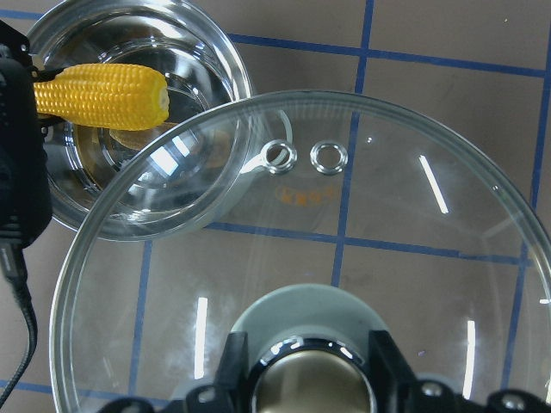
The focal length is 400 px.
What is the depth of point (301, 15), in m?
0.496
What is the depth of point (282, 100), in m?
0.191
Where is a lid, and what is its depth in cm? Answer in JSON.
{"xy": [411, 224], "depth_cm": 49.1}
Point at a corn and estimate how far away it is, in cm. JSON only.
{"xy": [100, 95], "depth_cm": 31.3}
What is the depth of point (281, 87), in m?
0.500
